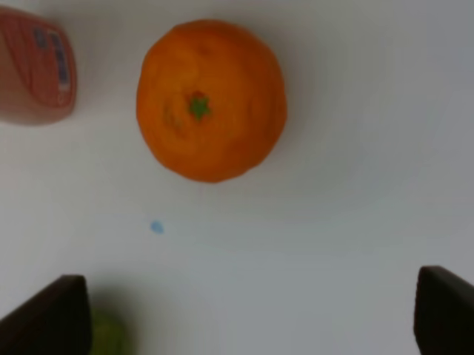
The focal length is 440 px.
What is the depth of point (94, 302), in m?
0.270
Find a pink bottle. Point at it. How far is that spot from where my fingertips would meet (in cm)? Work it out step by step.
Where the fingertips would meet: pixel (253, 295), depth ~ 12.0 cm
Pink bottle: pixel (37, 57), depth ~ 21.1 cm
Forward = object depth - fingertip depth = 21.1 - 12.0 = 9.1 cm
Right of the fingertips ~ -9.8 cm
Down from the fingertips ~ -8.9 cm
Distance = sqrt(forward**2 + right**2 + down**2) = sqrt(9.1**2 + (-9.8)**2 + (-8.9)**2) = 16.1 cm
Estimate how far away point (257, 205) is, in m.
0.253
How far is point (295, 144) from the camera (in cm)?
24.7
